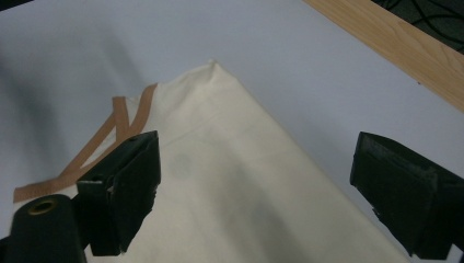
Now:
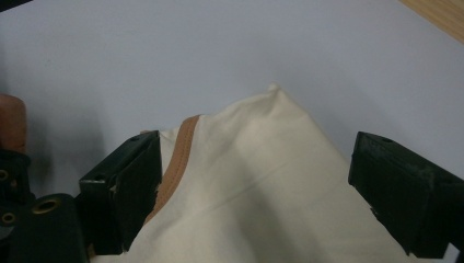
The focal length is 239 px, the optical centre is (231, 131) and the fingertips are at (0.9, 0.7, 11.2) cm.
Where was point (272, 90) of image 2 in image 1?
[211, 63]
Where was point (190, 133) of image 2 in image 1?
[150, 97]
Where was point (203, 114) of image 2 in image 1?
[159, 82]
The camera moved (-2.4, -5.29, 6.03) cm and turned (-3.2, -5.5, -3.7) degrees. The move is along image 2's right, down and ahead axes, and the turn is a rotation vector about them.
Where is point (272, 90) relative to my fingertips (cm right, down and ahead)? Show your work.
Same point in image 1: (211, 63)
Lens distortion: small
Corrected for the turn = (211, 63) rotated by (3.2, 5.5, 3.7) degrees = (239, 48)
Parallax in y = 48 - 90 = -42 px
Pixels from centre = 48 - 131 = -83 px
Depth = (focal length * move down - pixels from centre * move ahead) / parallax = (239 * (-5.29) - (-83) * 6.03) / (-42) = (-1264.31 - (-500.49)) / (-42) = -763.82 / (-42) = 18.2 cm
Right of the camera = (x - centre x) * depth / focal length = (272 - 231) * 18.2 / 239 = 3.1 cm
Down from the camera = (y - centre y) * depth / focal length = (90 - 131) * 18.2 / 239 = -3.1 cm
From the fingertips = (right, down, depth) - fingertips = (3.1, -3.1, 18.2) - (0.9, 0.7, 11.2) = (2.2, -3.8, 7.0) cm
Between the fingers? no
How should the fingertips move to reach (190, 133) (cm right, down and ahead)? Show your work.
Same point in image 1: (150, 97)
Lens distortion: small
Corrected for the turn = (150, 97) rotated by (3.2, 5.5, 3.7) degrees = (177, 80)
Parallax in y = 80 - 133 = -53 px
Pixels from centre = 80 - 131 = -51 px
Depth = (focal length * move down - pixels from centre * move ahead) / parallax = (239 * (-5.29) - (-51) * 6.03) / (-53) = (-1264.31 - (-307.53)) / (-53) = -956.78 / (-53) = 18.1 cm
Right of the camera = (x - centre x) * depth / focal length = (190 - 231) * 18.1 / 239 = -3.1 cm
Down from the camera = (y - centre y) * depth / focal length = (133 - 131) * 18.1 / 239 = 0.2 cm
From the fingertips = (right, down, depth) - fingertips = (-3.1, 0.2, 18.1) - (0.9, 0.7, 11.2) = (-4.0, -0.5, 6.9) cm
Between the fingers? no
